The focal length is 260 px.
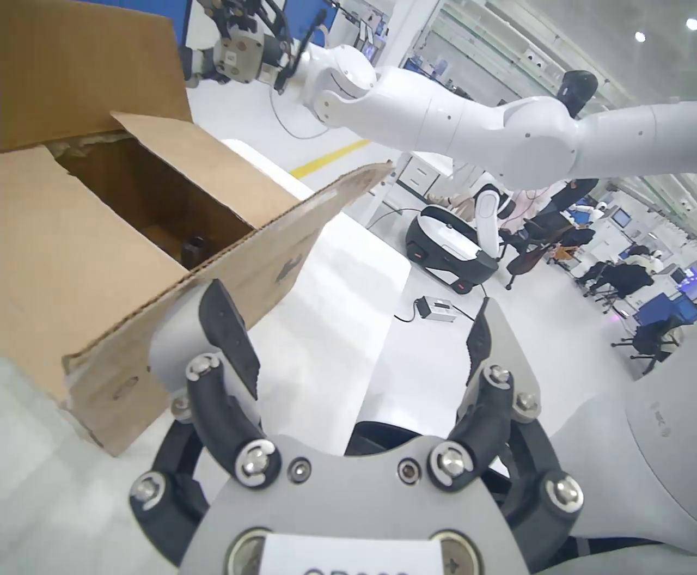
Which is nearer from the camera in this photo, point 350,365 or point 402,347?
point 350,365

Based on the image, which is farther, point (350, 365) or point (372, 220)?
point (372, 220)

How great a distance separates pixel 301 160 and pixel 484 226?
1596 mm

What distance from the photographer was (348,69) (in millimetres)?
349

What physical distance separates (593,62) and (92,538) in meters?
8.970

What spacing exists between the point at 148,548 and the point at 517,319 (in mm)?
2583

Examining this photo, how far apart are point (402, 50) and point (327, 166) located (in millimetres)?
5173

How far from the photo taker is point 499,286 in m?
2.492

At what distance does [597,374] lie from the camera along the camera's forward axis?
7.499 feet

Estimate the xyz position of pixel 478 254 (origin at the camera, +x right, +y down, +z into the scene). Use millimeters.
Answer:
(859, -237, 1806)

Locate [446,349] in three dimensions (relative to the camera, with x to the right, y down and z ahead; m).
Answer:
(0.555, 0.374, 1.579)

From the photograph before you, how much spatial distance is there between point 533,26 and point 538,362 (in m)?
7.422

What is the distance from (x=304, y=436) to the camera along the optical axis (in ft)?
1.082

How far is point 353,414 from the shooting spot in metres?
0.381

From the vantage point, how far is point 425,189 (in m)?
2.973

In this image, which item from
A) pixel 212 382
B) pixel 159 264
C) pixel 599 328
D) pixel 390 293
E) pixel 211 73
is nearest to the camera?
pixel 212 382

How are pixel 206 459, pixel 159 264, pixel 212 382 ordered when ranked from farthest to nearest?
pixel 206 459 → pixel 159 264 → pixel 212 382

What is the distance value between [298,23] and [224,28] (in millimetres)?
4400

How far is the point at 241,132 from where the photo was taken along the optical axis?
206.4 centimetres

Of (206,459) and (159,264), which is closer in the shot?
(159,264)

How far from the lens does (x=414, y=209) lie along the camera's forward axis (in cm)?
264.5

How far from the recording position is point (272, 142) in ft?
7.247

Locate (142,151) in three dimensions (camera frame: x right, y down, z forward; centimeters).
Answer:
(-27.4, -17.5, 31.7)
